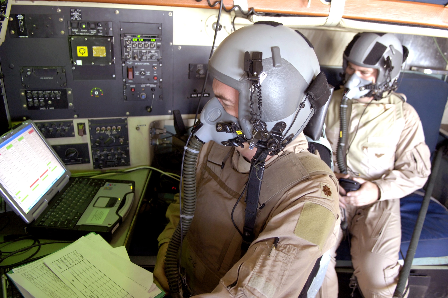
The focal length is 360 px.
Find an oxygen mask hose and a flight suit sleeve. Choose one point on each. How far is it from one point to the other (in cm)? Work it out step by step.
Oxygen mask hose: pixel (342, 136), depth ≈ 162.8 cm
Flight suit sleeve: pixel (407, 160), depth ≈ 155.3 cm
Difference in the image plane ≈ 28.0 cm
Depth difference = 162.8 - 155.3 = 7.5 cm
Straight-line distance = √(difference in the image plane² + depth difference²) = √(28.0² + 7.5²) = 29.0 cm
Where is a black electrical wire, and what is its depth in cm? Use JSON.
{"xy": [242, 193], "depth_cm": 94.4}
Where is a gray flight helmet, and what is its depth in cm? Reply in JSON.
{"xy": [279, 69], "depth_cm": 79.3}
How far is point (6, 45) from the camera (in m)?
1.154
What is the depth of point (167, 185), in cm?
141.2
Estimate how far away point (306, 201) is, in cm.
82.1
